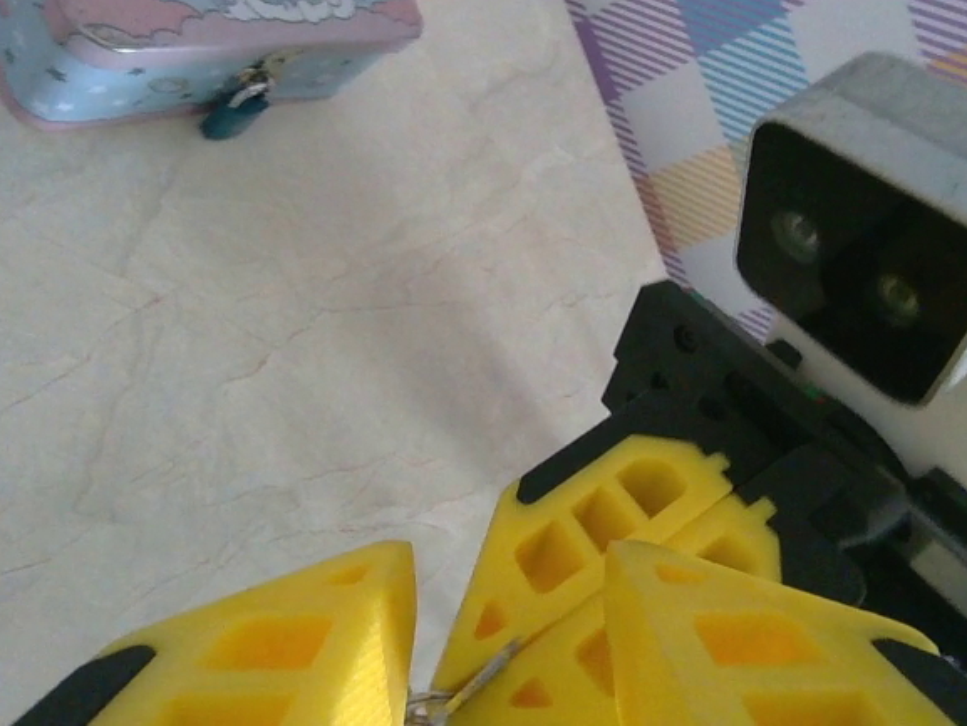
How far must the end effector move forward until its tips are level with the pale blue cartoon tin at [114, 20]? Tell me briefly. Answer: 6.6 inches in the pointing direction.
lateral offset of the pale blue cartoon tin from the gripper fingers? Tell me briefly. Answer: It comes to 5.1 inches left.
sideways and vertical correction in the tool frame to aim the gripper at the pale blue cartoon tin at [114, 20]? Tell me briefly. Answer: Move the gripper 5.1 inches left and 2.7 inches up.
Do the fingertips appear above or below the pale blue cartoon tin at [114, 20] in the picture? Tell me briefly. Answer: The fingertips appear below the pale blue cartoon tin at [114, 20] in the picture.
